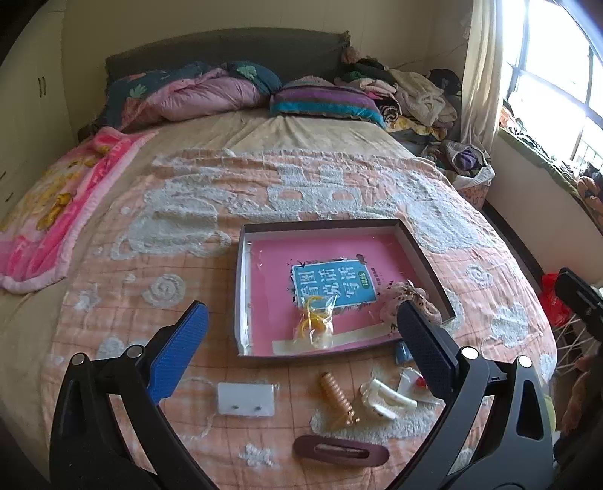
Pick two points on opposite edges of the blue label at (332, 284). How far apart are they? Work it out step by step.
Actual span ≈ 12.6 cm
Edges: (293, 289), (372, 280)
Span in the image = √((372 - 293)² + (289 - 280)²) = 80 px
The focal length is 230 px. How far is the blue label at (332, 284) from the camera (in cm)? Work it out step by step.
Depth = focal length × actual span / span in the image = 230 × 12.6 / 80 = 36.2 cm
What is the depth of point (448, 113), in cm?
133.4
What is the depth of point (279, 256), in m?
0.385
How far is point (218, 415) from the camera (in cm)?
19.8
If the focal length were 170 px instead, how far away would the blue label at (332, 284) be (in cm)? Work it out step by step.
Depth = focal length × actual span / span in the image = 170 × 12.6 / 80 = 26.8 cm
